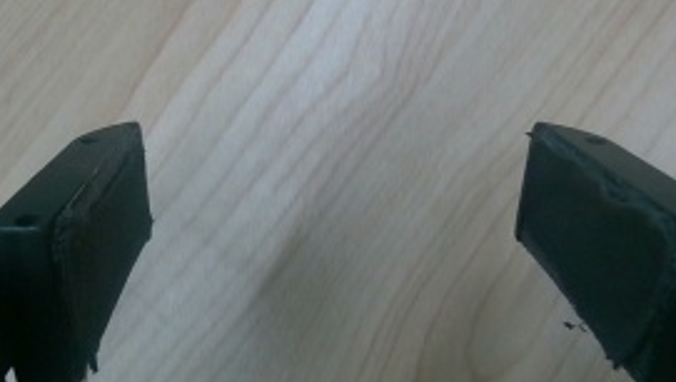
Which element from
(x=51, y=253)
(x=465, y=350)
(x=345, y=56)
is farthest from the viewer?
(x=345, y=56)

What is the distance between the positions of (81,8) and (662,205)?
0.520 feet

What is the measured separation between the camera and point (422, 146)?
13.0cm

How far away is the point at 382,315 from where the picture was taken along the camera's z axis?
0.398 ft

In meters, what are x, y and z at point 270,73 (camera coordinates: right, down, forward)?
(-0.018, -0.031, 0.141)

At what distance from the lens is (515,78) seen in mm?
130

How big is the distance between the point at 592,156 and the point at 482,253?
41 mm

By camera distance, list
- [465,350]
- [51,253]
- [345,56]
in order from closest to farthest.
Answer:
[51,253], [465,350], [345,56]

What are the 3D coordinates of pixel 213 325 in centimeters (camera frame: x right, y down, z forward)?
(-2.9, 3.2, 12.7)

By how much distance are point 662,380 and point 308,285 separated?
0.070 m

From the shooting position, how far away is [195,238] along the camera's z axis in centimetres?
13.3

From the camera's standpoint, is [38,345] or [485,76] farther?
[485,76]

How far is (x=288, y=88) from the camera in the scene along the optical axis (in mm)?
139

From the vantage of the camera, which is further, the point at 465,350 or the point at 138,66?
the point at 138,66

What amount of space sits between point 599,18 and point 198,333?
0.120 m

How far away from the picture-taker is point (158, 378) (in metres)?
0.126

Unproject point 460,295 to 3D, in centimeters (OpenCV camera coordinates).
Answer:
(2.6, 2.2, 12.0)

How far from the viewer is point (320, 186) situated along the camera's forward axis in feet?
0.430

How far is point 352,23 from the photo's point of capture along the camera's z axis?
0.462 ft

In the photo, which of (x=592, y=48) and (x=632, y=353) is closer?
(x=632, y=353)

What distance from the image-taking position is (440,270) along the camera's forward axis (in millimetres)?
122

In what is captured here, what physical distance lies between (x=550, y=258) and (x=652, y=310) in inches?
0.88

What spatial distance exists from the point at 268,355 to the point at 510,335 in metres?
0.052
